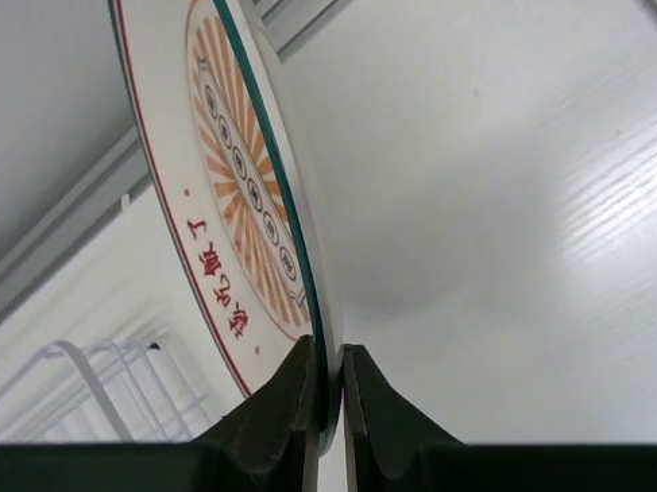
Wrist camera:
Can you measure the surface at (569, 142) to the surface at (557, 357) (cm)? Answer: 13.4 cm.
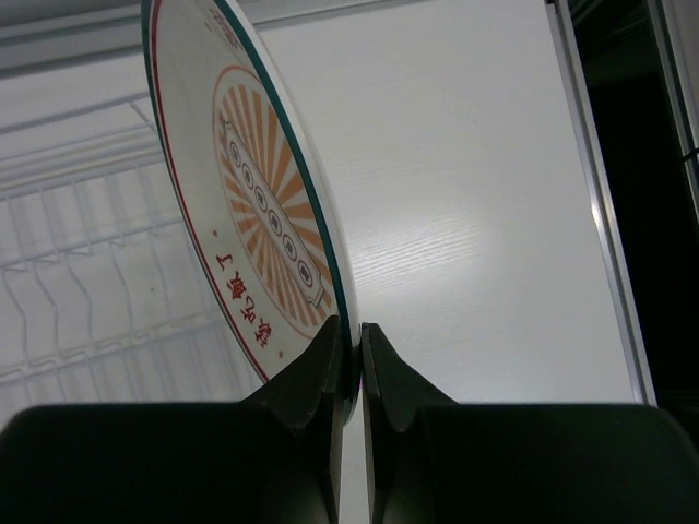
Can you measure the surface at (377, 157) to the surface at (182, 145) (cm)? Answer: 25.9 cm.
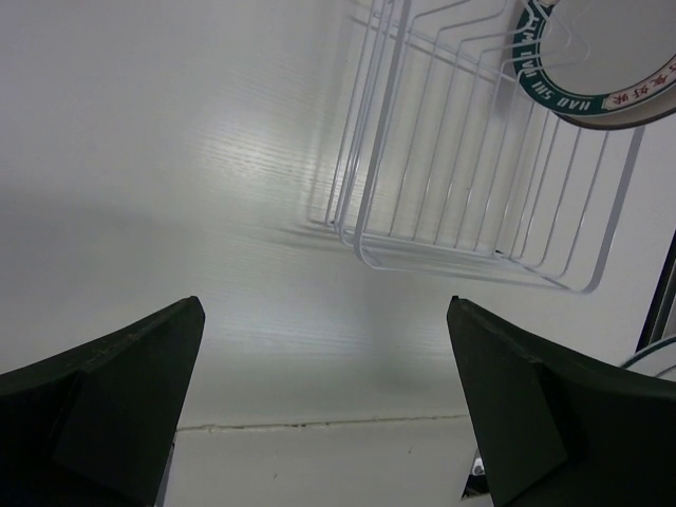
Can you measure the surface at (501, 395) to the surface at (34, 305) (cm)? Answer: 35.0 cm.
